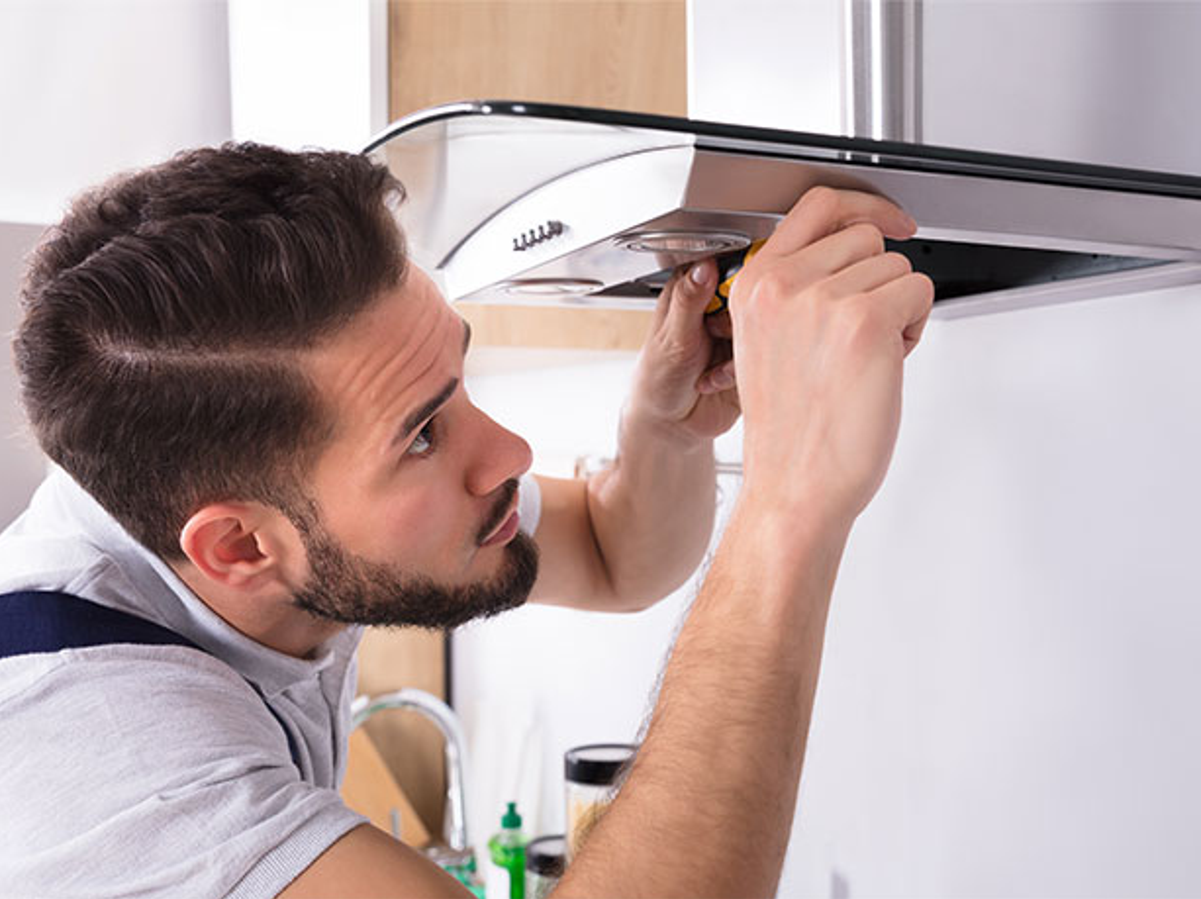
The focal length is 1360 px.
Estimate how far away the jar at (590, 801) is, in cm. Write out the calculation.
Endpoints: (574, 747), (574, 854)
Actual size ≈ 12.4 cm
Apparent size = 854 - 747 = 107 px
Distance = focal length * actual size / apparent size = 1360 * 12.4 / 107 = 157.6 cm
